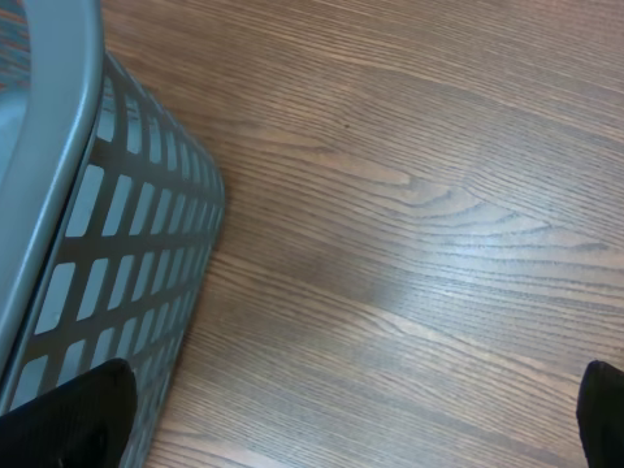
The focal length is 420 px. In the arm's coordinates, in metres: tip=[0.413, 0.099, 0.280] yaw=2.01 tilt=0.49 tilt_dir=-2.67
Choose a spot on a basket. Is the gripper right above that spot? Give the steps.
Basket: at (59, 235)
Going straight down, the gripper lands at: (355, 284)
Error right in the picture ~ -0.098 m
Error up in the picture ~ 0.034 m
Picture right, in the arm's axes = (cos(yaw), sin(yaw)) = (cos(2.01), sin(2.01)) = (-0.425, 0.905)
Picture up, in the arm's axes = (-sin(yaw), cos(yaw)) = (-0.905, -0.425)
Move = error right * picture right + error up * picture up = -0.098 * (-0.425, 0.905) + 0.034 * (-0.905, -0.425) = (0.011, -0.103) m
Target = tip + move = (0.413, 0.099) + (0.011, -0.103) = (0.424, -0.004) m
Length of the move = sqrt(0.011**2 + (-0.103)**2) = 0.104 m
Lined up (within 0.02 m)? 0.104 >= 0.02, so no
